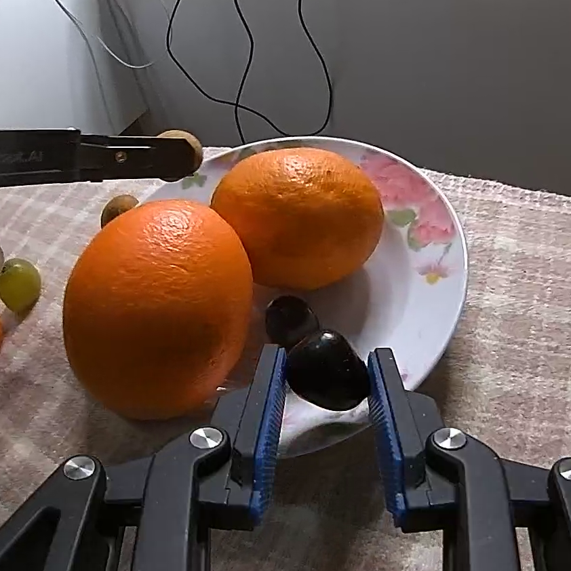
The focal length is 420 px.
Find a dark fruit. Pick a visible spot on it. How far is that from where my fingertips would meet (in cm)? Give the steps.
Where the fingertips would meet: pixel (325, 367), depth ~ 12.9 cm
Dark fruit: pixel (327, 374), depth ~ 11.3 cm
Forward = object depth - fingertip depth = 11.3 - 12.9 = -1.6 cm
Right of the fingertips ~ 0.1 cm
Down from the fingertips ~ -0.3 cm
Straight-line distance = sqrt(forward**2 + right**2 + down**2) = sqrt((-1.6)**2 + 0.1**2 + (-0.3)**2) = 1.6 cm
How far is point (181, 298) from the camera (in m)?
0.113
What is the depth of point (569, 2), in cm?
33.7
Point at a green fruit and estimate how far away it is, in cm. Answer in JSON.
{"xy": [19, 279], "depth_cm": 21.5}
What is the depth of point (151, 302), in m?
0.109
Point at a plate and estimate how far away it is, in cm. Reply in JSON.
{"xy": [403, 304], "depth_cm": 16.8}
